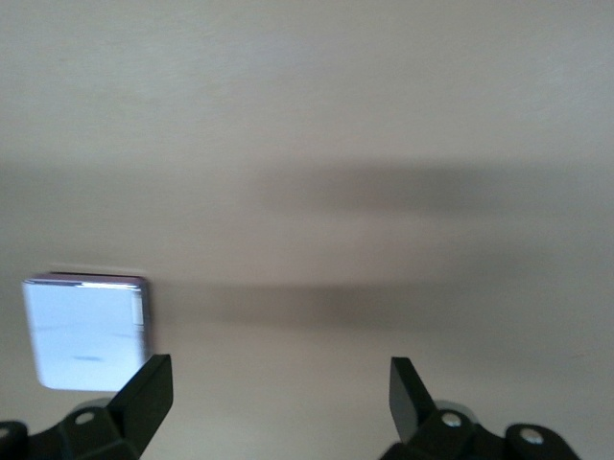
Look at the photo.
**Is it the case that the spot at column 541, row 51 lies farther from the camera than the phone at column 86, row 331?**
no

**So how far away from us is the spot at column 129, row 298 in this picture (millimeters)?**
I'd say 244 millimeters.

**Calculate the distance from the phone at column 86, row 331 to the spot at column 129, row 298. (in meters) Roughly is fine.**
Looks like 0.04 meters.

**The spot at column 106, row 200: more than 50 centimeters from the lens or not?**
no

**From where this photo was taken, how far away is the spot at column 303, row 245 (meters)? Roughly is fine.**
Maybe 0.25 meters.

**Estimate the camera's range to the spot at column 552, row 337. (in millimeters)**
Looks like 261 millimeters.

